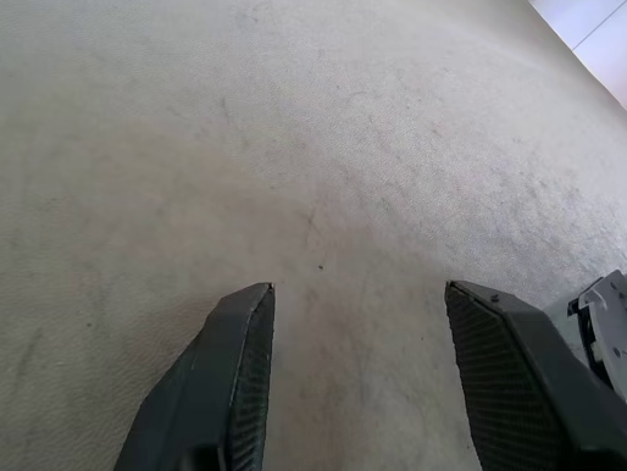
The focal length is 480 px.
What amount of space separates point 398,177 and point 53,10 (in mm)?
123

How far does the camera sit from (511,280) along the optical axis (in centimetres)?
17.9

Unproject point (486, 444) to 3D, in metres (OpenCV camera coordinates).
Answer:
(0.034, 0.041, 0.092)

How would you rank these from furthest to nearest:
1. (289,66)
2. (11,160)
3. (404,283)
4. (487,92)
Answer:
(487,92) → (289,66) → (404,283) → (11,160)

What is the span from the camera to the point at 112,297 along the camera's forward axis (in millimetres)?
94

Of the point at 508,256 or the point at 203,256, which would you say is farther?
the point at 508,256

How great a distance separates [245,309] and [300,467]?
1.29 inches

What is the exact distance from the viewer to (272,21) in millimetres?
203

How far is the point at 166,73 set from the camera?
0.14 m

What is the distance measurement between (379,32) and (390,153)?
0.342 feet

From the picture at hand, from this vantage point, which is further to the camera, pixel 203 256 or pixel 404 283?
pixel 404 283

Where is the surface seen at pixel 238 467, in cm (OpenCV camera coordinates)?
(-1.1, 3.3, 6.7)

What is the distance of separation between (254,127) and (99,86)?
46 millimetres

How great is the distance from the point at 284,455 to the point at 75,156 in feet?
0.27

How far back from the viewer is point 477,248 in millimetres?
181

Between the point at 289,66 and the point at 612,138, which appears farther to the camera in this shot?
the point at 612,138

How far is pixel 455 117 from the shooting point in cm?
24.4

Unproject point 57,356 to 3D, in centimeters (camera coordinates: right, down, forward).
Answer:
(-4.5, 2.1, 8.2)

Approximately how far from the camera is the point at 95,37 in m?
0.14

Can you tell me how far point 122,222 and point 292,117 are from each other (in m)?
0.08

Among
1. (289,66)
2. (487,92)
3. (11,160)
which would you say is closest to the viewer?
(11,160)

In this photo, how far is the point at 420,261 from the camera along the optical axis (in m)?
0.16

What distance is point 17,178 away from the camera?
101 mm
